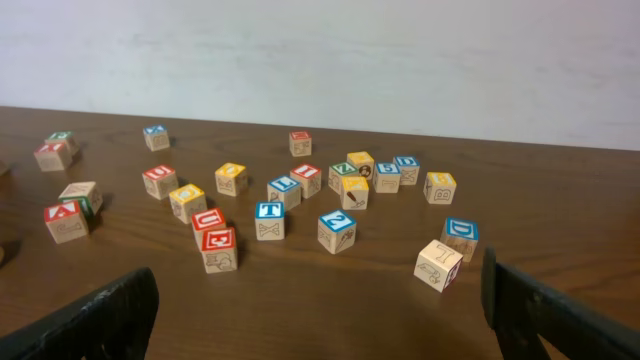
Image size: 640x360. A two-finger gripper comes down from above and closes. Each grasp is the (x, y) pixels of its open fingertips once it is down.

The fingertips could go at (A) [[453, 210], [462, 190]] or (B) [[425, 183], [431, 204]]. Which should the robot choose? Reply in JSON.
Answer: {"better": "B", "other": "slips"}

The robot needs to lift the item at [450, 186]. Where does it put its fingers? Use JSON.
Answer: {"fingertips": [[418, 193], [457, 194]]}

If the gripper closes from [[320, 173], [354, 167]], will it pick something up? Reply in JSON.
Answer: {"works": false, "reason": "misses"}

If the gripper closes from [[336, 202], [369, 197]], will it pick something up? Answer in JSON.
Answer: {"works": true}

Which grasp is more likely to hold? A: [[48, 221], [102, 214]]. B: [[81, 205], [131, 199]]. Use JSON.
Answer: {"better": "A", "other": "finger_hits_object"}

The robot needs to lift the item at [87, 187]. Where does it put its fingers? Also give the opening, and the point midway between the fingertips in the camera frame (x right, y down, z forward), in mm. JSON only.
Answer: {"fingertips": [[36, 224], [112, 213]], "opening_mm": 75, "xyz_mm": [-274, 45, 365]}

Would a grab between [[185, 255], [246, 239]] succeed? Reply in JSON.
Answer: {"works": true}

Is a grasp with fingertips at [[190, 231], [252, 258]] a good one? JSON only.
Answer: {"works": true}

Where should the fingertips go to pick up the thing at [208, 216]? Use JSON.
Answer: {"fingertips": [[188, 255], [243, 238]]}

